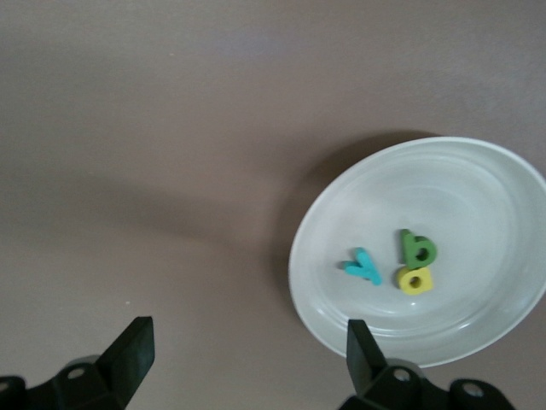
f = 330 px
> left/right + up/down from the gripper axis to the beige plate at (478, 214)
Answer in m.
right 0.166, up 0.043
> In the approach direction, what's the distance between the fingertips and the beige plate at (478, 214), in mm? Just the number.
89
